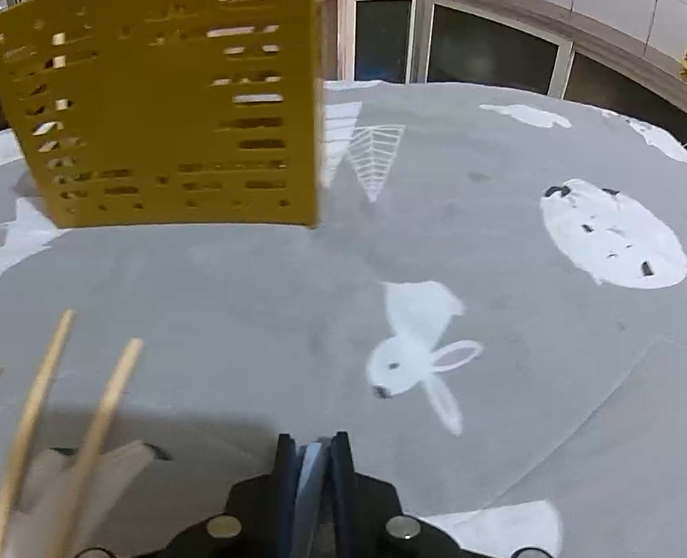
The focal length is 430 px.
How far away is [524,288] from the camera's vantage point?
17.5cm

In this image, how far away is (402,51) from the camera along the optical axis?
130.3cm

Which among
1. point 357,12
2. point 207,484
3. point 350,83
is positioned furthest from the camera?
point 357,12

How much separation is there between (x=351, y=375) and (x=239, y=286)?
6.0 cm

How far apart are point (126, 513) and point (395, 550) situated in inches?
3.40

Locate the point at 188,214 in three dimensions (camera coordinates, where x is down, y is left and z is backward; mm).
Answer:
(-33, 74, -197)

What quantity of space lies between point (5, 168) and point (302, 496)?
31.8cm

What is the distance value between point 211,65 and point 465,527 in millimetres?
182

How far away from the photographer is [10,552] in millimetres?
85

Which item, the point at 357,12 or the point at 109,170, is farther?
the point at 357,12

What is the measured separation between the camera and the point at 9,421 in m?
0.119

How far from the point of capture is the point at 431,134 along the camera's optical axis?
26.1 centimetres

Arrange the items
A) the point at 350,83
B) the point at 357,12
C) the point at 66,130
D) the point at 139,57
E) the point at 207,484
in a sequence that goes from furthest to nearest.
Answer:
the point at 357,12
the point at 350,83
the point at 66,130
the point at 139,57
the point at 207,484

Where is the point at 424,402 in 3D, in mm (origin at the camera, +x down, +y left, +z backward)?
(41, -27, -137)

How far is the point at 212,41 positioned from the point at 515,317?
159 mm

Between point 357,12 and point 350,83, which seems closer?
point 350,83

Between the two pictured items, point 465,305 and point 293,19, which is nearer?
point 293,19

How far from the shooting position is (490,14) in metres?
1.025

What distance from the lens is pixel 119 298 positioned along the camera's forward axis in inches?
6.41

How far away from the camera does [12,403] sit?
0.125 m

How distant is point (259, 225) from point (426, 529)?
15.5cm

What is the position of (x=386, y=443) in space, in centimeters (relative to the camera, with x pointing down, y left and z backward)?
(5.1, -1.4, -12.7)

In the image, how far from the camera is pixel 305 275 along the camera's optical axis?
17.5cm
